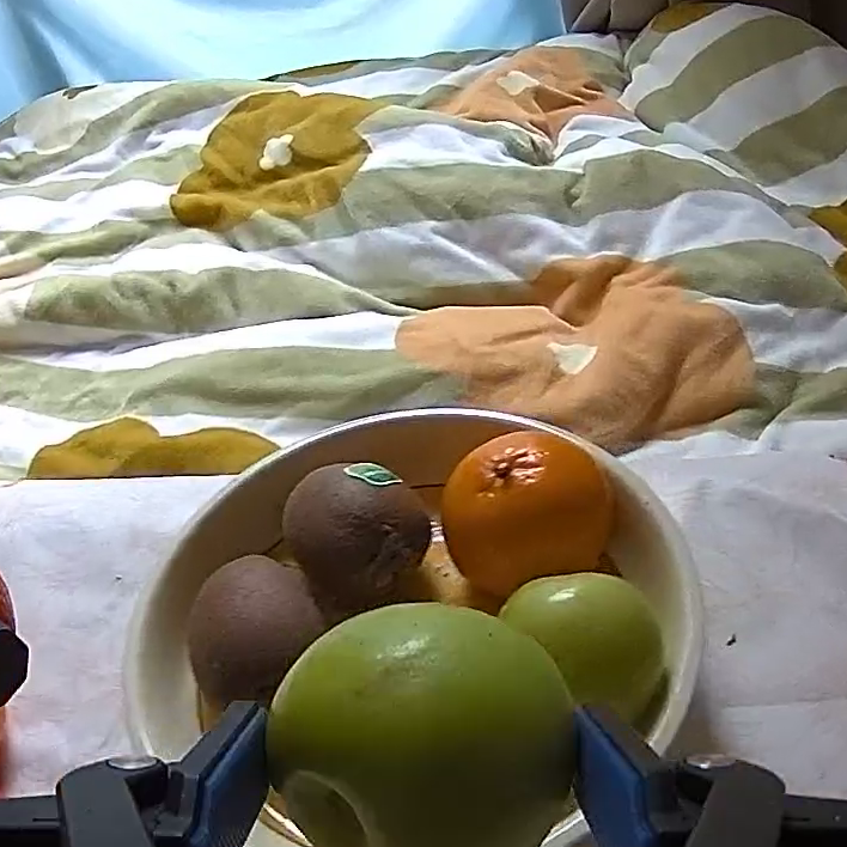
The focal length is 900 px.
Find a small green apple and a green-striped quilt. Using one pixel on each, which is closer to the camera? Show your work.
Small green apple: pixel (424, 726), depth ≈ 11.9 cm
Green-striped quilt: pixel (696, 241), depth ≈ 71.0 cm
Compare the depths: 11.9 < 71.0
Answer: small green apple
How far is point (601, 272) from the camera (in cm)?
73.3
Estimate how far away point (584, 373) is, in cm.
65.3
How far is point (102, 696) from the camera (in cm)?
32.9
